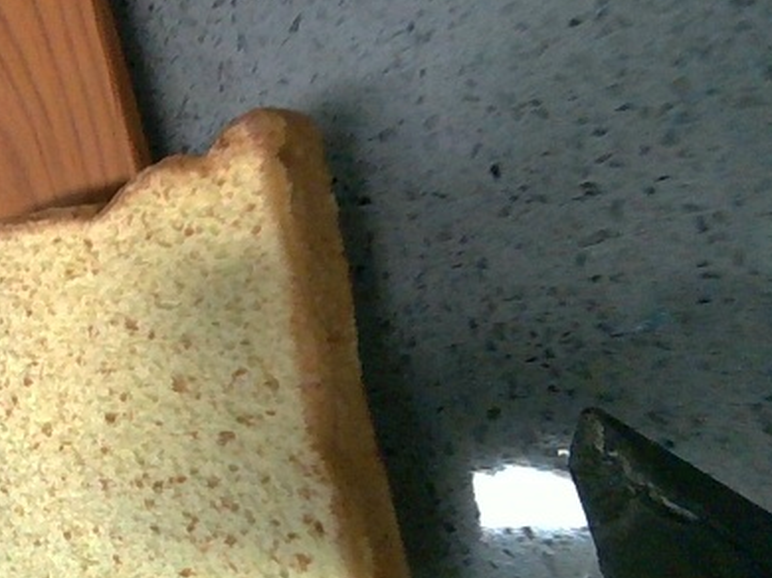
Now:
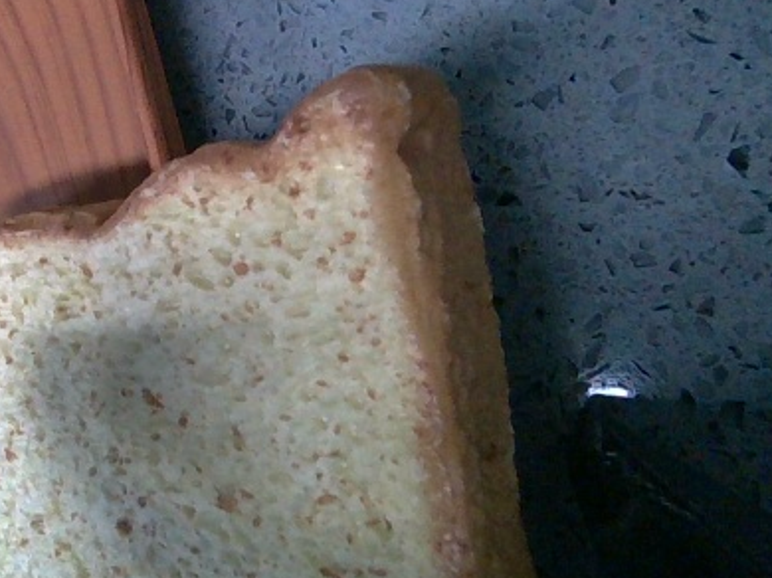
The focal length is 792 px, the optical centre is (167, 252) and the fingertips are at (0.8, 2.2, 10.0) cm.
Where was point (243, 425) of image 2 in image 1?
[189, 332]
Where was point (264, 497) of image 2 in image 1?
[202, 378]
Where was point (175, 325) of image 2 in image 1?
[146, 273]
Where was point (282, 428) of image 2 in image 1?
[213, 330]
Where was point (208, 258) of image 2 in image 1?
[169, 227]
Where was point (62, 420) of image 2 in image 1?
[67, 349]
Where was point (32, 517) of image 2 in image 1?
[43, 425]
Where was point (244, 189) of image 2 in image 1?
[190, 182]
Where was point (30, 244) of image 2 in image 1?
[48, 229]
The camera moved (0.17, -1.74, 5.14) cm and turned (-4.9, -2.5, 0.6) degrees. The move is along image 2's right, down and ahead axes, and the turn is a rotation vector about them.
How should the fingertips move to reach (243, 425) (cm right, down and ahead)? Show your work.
Same point in image 1: (189, 332)
Lens distortion: small
Corrected for the turn = (189, 332) rotated by (4.9, 2.5, -0.6) degrees = (224, 264)
Shift in y = 264 − 425 = -161 px
Pixels from centre = 264 − 252 = 12 px
Depth = (focal length × move down − pixels from centre × move ahead) / shift = (792 × (-1.74) − 12 × 5.14) / (-161) = (-1378.08 − 61.68) / (-161) = -1439.76 / (-161) = 8.9 cm
Right of the camera = (x − centre x) × depth / focal length = (243 − 167) × 8.9 / 792 = 0.9 cm
Down from the camera = (y − centre y) × depth / focal length = (425 − 252) × 8.9 / 792 = 1.9 cm
Offset = (right, down, depth) − fingertips = (0.9, 1.9, 8.9) − (0.8, 2.2, 10.0) = (0.1, -0.3, -1.1) cm
Would closing now pinch that exact spot? yes
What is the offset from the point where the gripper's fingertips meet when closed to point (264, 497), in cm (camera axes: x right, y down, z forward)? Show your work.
Same point in image 1: (202, 378)
Lens distortion: small
Corrected for the turn = (202, 378) rotated by (4.9, 2.5, -0.6) degrees = (237, 309)
Shift in y = 309 − 497 = -188 px
Pixels from centre = 309 − 252 = 57 px
Depth = (focal length × move down − pixels from centre × move ahead) / shift = (792 × (-1.74) − 57 × 5.14) / (-188) = (-1378.08 − 292.98) / (-188) = -1671.06 / (-188) = 8.9 cm
Right of the camera = (x − centre x) × depth / focal length = (264 − 167) × 8.9 / 792 = 1.1 cm
Down from the camera = (y − centre y) × depth / focal length = (497 − 252) × 8.9 / 792 = 2.8 cm
Offset = (right, down, depth) − fingertips = (1.1, 2.8, 8.9) − (0.8, 2.2, 10.0) = (0.3, 0.6, -1.1) cm
Would closing now pinch that exact spot? yes
